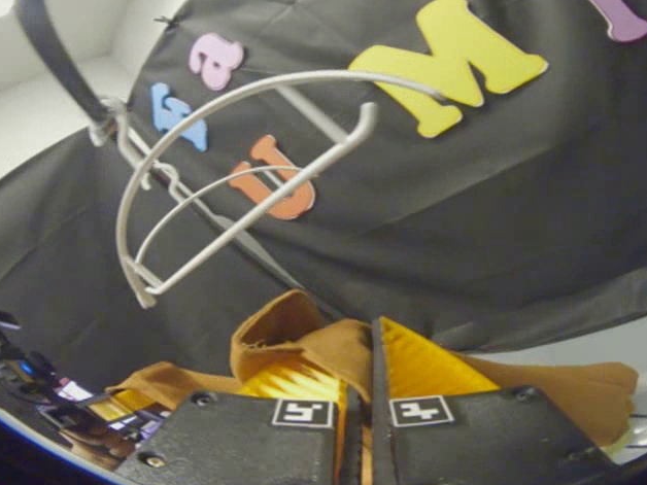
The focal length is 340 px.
| depth at the spot at pixel (495, 43) | 57.4 centimeters |
| the spot at pixel (130, 374) camera depth | 115.4 centimeters |
| range delta the spot at pixel (191, 354) minus the spot at pixel (558, 21) | 83.1 centimeters |
| camera distance difference the spot at pixel (90, 359) vs the spot at pixel (480, 94) | 40.9 centimeters |
| the spot at pixel (267, 405) depth (from camera) | 7.8 centimeters |
| real distance the spot at pixel (495, 43) to the spot at pixel (480, 94) | 15.4 centimeters |
| spatial distance the spot at pixel (558, 21) to the spot at pixel (191, 354) | 172.9 centimeters |
